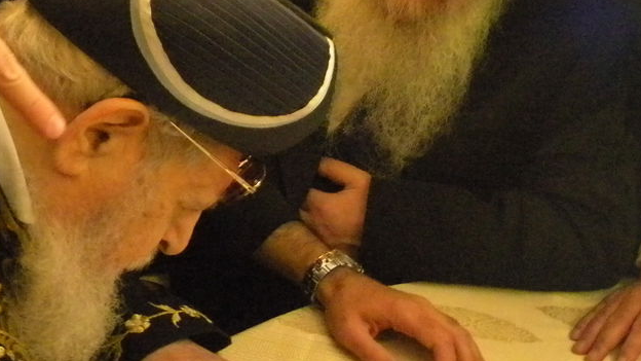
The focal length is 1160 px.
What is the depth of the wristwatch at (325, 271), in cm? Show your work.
Endpoints: (303, 291), (355, 260)
Real size ≈ 5.8 cm
Size in the image = sqrt((355 - 303)^2 + (291 - 260)^2) = 61 px
Distance = focal length * real size / size in the image = 1160 * 5.8 / 61 = 110.3 cm
